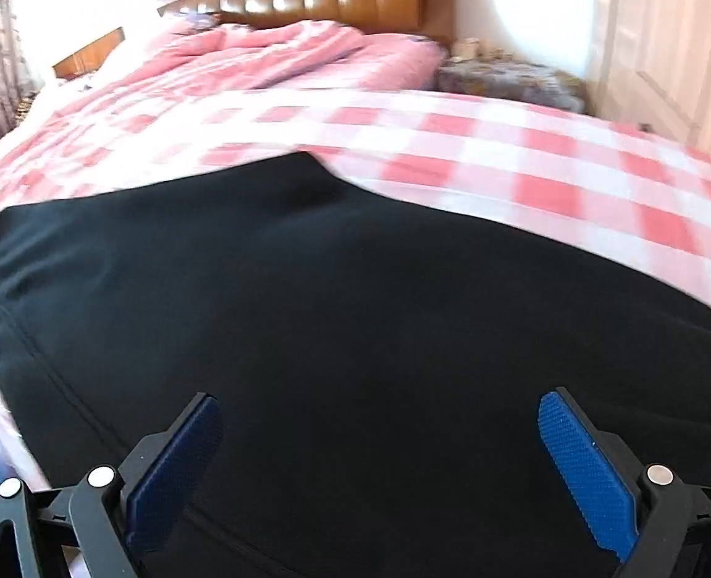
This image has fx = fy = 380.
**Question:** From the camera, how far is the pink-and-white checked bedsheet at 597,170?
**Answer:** 30.7 centimeters

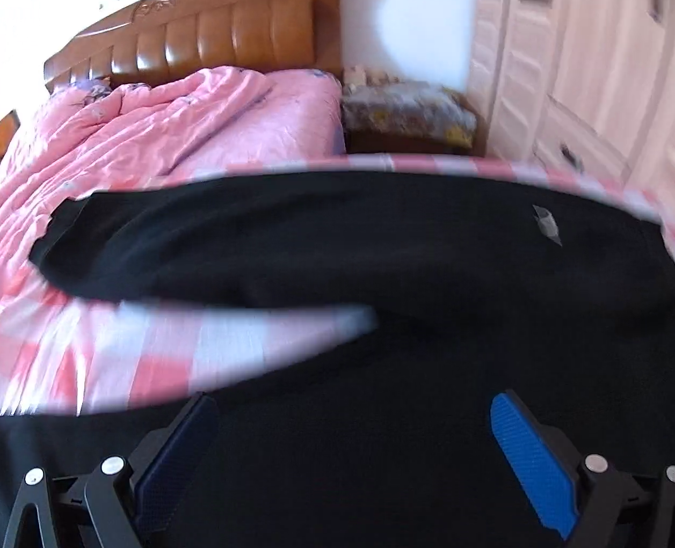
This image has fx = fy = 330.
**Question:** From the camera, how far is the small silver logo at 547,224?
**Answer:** 28.8 centimeters

